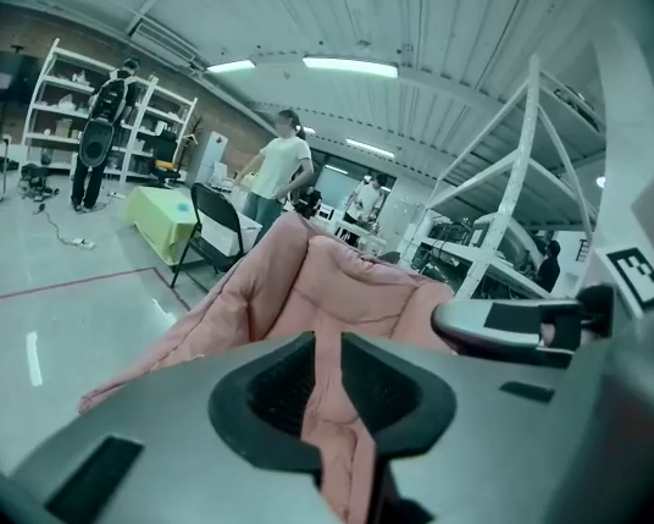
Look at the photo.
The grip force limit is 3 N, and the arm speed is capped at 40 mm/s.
How much greater is the camera distance to the point at (424, 224) than to the point at (321, 285) in mm? A rough figure will do. Answer in a sentence.

The point at (424, 224) sits 1306 millimeters further back.

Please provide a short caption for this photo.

A gripper's view of a padded pink item in a workshop with shelving and several people in the background.

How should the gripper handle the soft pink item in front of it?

It should grasp a fold of the fabric firmly and lift slowly so that the material does not snag or slip.

So is the pink cushion located at (338, 286) further from the camera than 1000 millimeters, would you say?

No

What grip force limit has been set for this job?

The limit is 3 N.

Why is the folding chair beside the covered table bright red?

It is not red; it is black.

